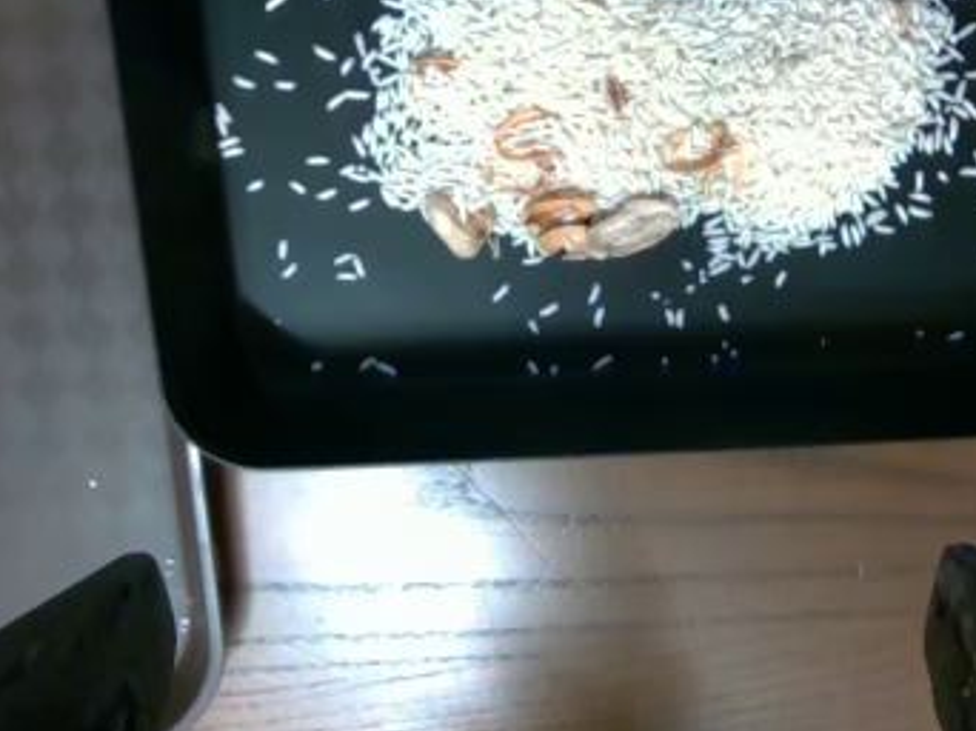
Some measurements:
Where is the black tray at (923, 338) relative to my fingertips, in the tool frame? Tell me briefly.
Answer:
Shift 11.8 centimeters right, 5.8 centimeters down and 17.8 centimeters forward.
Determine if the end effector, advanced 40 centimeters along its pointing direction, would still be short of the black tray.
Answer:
no
